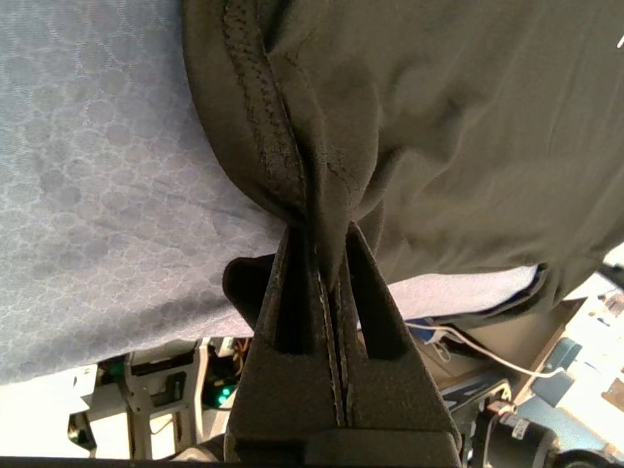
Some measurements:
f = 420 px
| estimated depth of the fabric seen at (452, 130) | 20 centimetres |
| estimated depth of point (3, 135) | 10 centimetres |
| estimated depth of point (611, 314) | 131 centimetres |
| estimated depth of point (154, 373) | 67 centimetres |
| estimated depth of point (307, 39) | 13 centimetres |
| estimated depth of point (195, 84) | 11 centimetres |
